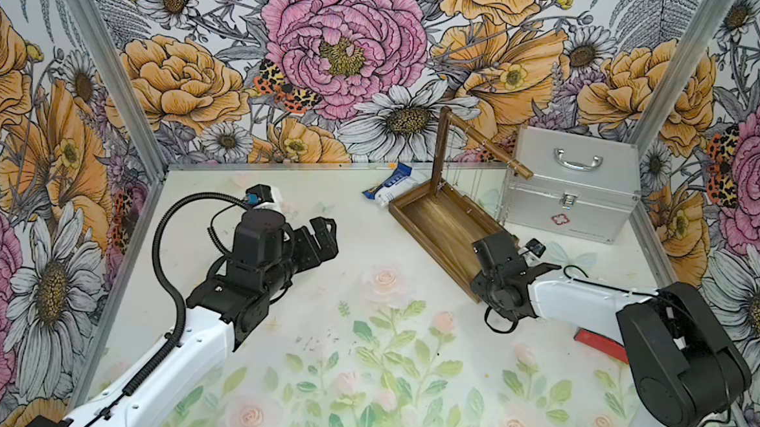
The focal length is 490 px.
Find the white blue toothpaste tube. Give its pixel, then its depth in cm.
(394, 184), 115.8 cm
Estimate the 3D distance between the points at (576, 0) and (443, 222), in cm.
52.4
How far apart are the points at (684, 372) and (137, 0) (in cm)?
105.4
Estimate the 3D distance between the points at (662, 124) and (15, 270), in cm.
132.1
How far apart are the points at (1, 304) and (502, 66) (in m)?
1.011
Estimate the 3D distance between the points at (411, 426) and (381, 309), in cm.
23.1
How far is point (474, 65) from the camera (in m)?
1.061
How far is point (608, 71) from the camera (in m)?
1.074
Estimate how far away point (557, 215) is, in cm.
106.8
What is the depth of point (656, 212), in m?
1.176
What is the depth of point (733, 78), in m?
0.917
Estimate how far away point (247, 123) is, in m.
1.182
